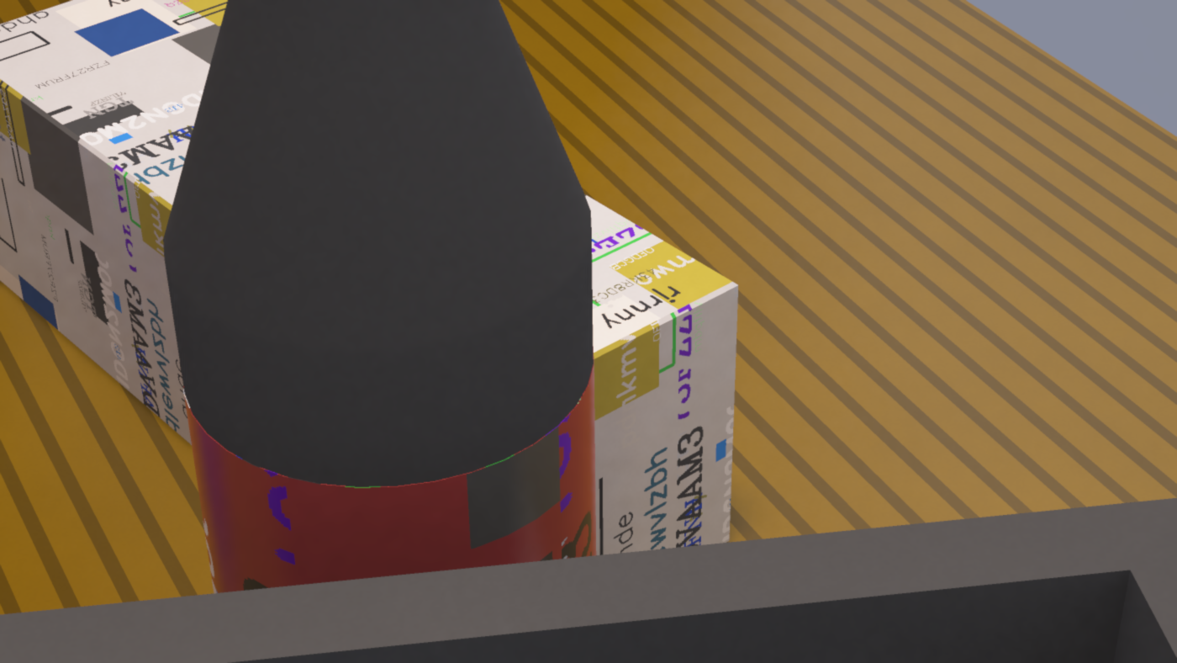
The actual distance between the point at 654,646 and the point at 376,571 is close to 5.5 cm.
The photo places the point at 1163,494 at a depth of 46.0 cm.
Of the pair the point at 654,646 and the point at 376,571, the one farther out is the point at 376,571.
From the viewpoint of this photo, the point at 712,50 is 63.6 cm away.
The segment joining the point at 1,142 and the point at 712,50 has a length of 23.0 cm.
